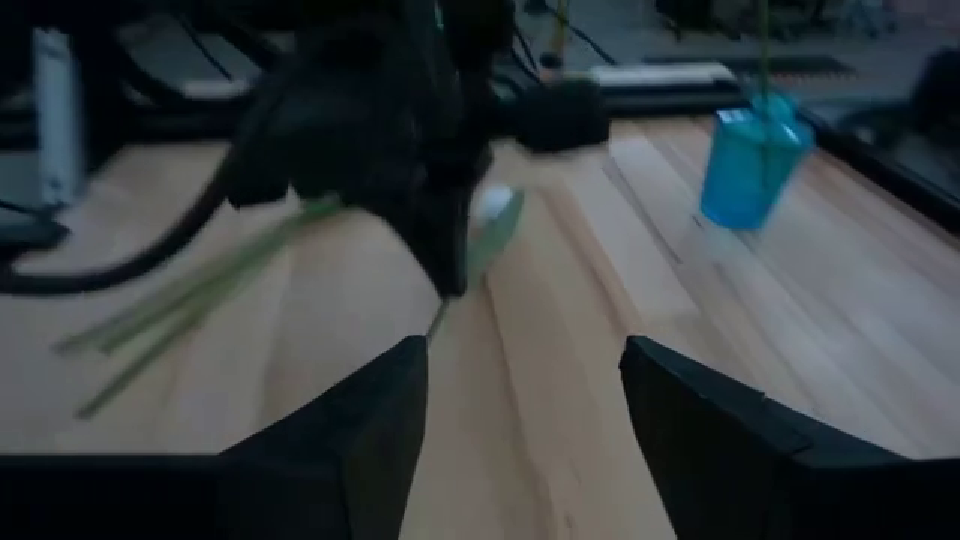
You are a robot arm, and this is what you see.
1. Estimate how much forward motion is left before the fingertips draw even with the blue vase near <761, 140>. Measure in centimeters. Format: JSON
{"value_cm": 27.2}
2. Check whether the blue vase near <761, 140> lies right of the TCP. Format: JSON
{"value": true}
